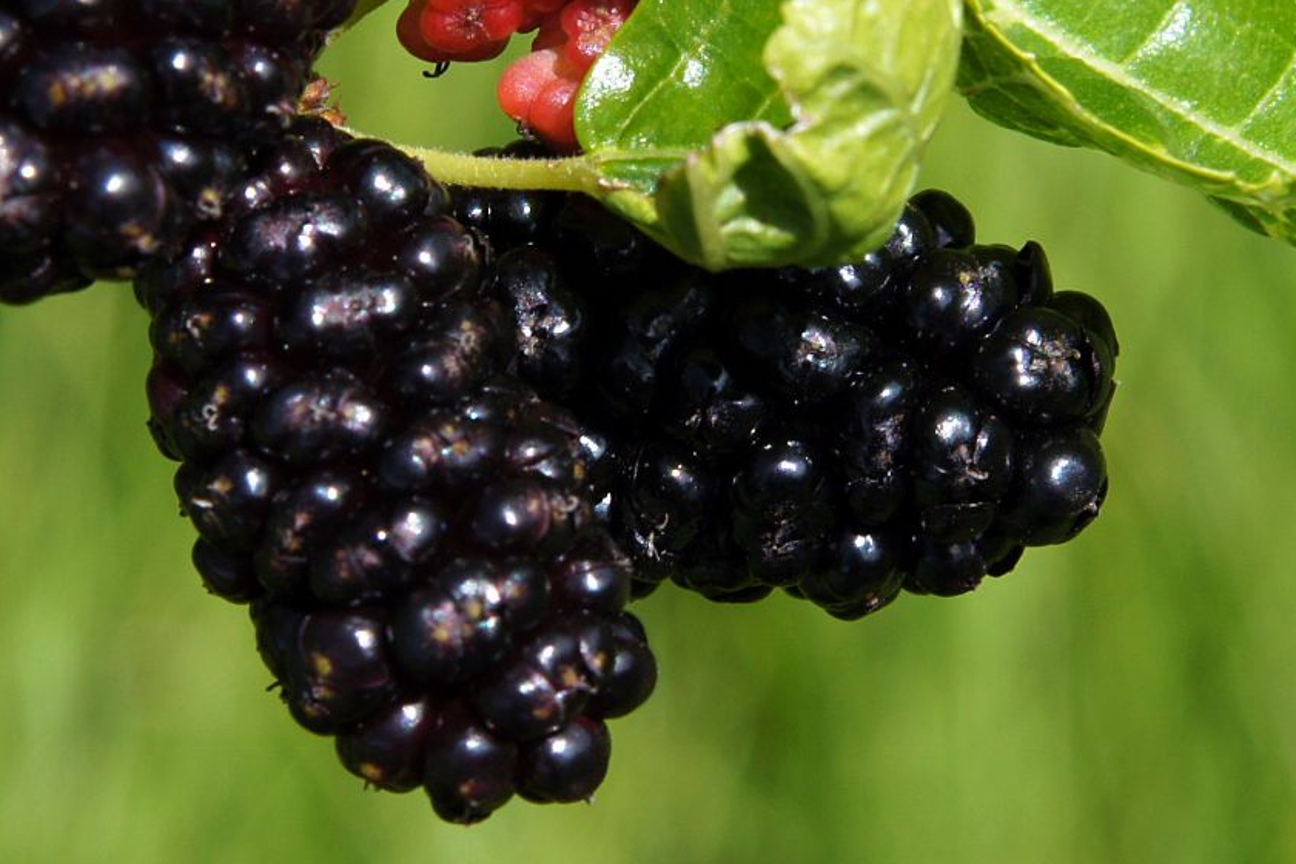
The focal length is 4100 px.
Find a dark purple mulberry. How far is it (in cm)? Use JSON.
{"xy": [392, 478], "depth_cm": 12.8}
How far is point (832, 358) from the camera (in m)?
0.139
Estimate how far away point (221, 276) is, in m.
0.130
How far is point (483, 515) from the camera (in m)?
0.128
